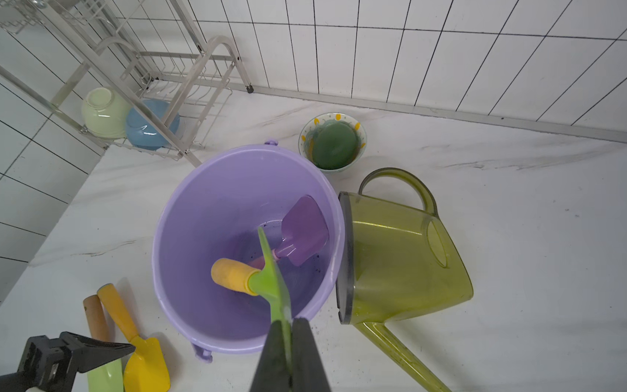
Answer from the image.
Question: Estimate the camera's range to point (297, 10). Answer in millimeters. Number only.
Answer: 449

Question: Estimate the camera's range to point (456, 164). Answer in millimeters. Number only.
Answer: 473

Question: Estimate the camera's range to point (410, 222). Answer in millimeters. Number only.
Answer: 359

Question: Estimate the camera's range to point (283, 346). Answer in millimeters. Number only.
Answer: 78

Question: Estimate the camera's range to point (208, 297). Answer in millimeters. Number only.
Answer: 311

